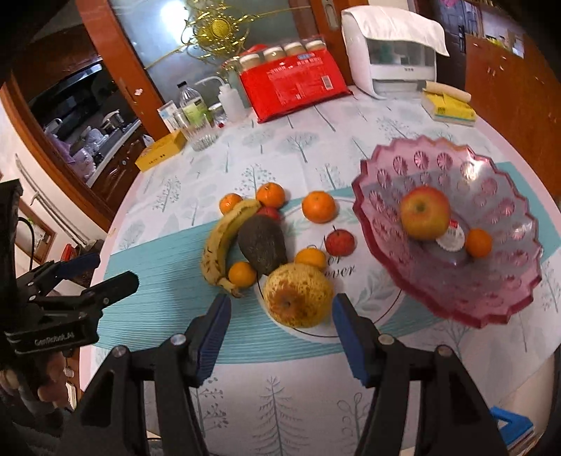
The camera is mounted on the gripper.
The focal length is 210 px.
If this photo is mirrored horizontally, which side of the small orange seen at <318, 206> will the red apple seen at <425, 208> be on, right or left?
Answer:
left
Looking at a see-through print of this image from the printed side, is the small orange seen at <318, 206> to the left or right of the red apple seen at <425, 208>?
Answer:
left
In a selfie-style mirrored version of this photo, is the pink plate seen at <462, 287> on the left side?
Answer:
yes
